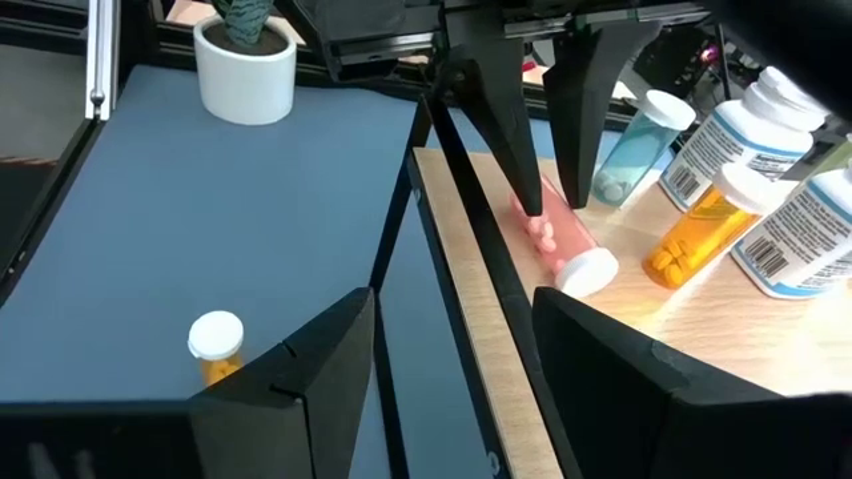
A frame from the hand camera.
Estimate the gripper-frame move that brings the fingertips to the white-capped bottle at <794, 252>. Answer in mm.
right: 172 / down: 24 / forward: 98
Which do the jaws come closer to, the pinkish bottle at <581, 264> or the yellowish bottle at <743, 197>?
pinkish bottle
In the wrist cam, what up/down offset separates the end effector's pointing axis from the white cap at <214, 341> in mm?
down: 75
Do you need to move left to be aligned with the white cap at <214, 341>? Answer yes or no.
yes
